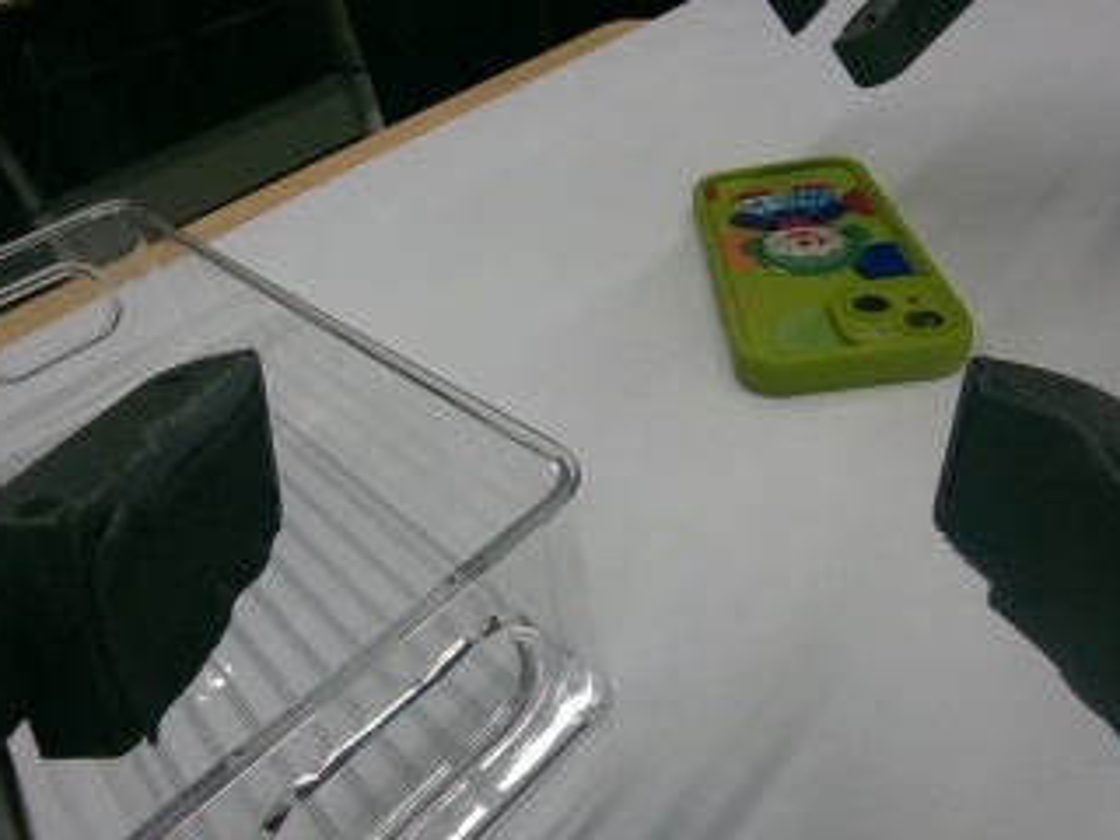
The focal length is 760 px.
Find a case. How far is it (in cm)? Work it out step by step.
Location: (831, 271)
Endpoints: (716, 294), (930, 258)
Apparent size = √((930 − 716)² + (294 − 258)²) = 217 px
Physical size ≈ 7.8 cm
Distance = focal length × physical size / apparent size = 760 × 7.8 / 217 = 27.3 cm
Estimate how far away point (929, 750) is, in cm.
15.7
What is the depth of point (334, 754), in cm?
11.8
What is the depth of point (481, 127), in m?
0.506
